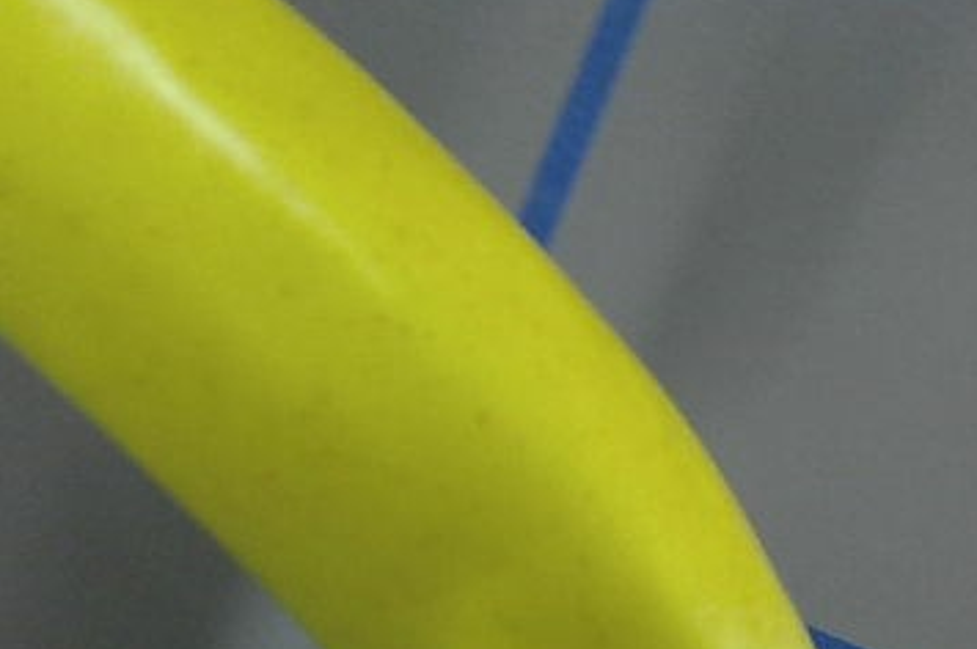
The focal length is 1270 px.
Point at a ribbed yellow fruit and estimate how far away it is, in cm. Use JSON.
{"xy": [194, 213], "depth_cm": 9.8}
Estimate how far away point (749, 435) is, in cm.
33.5
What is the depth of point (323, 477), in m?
0.10
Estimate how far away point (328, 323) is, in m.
0.10
